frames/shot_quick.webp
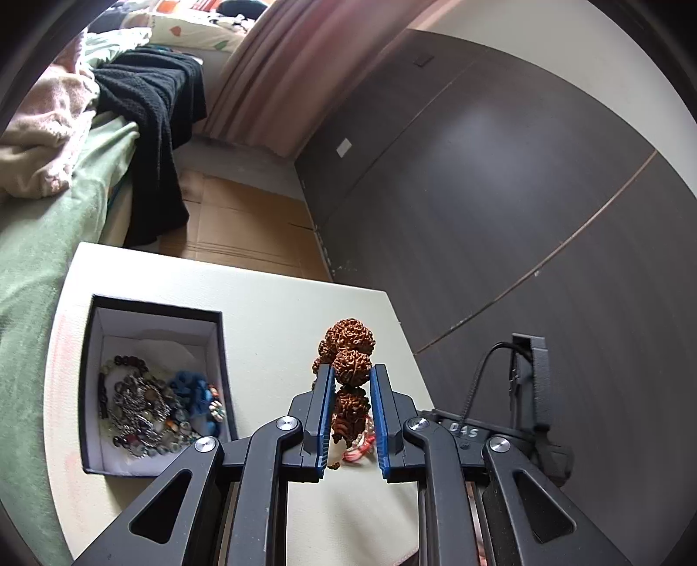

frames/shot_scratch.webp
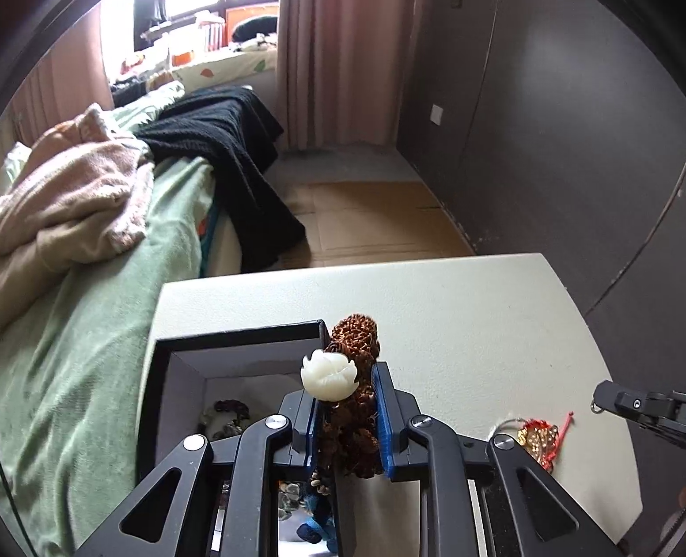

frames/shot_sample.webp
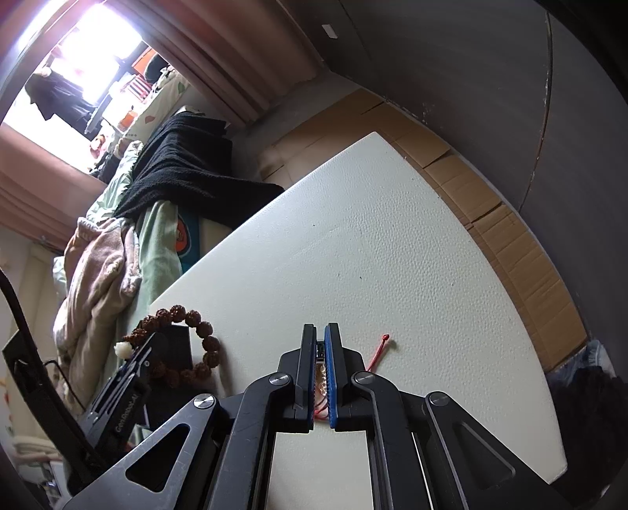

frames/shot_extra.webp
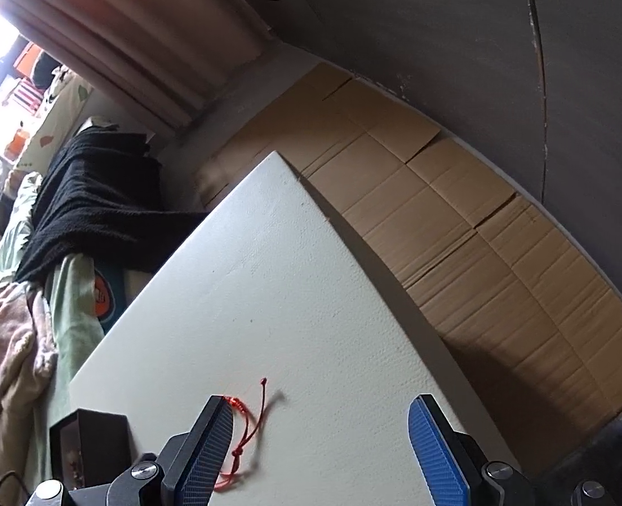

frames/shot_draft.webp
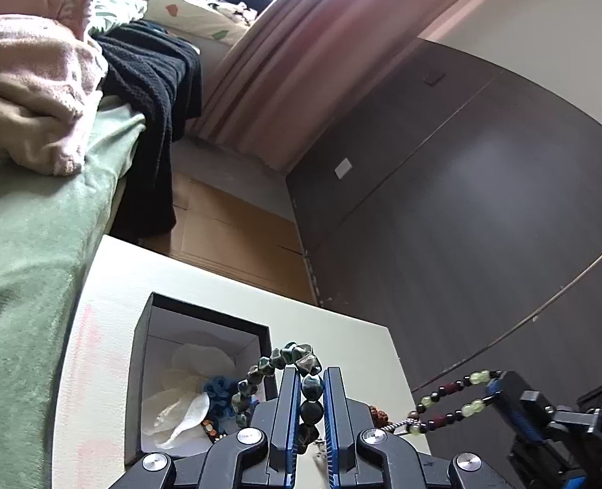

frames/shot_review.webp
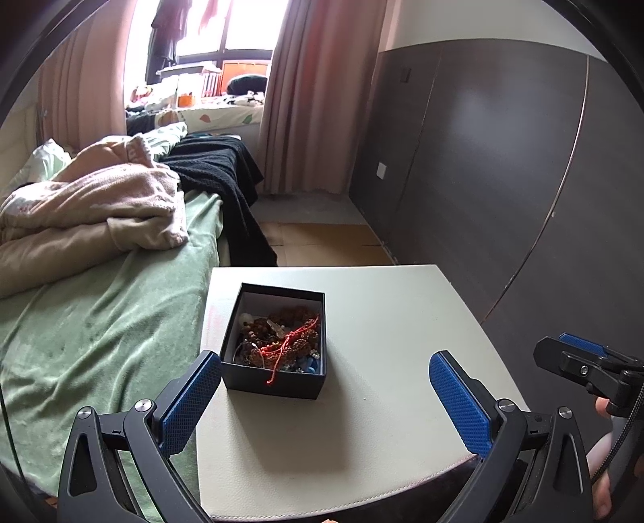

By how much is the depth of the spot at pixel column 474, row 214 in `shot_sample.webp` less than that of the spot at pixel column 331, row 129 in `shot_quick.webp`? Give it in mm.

732mm.

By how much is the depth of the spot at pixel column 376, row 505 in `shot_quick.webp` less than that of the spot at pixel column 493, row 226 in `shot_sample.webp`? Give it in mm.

302mm.

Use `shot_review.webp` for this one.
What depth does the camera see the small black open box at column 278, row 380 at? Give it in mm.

225mm.

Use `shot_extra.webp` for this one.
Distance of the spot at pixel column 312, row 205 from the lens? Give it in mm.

263mm.

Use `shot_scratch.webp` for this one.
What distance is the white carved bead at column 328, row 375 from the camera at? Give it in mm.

85mm.

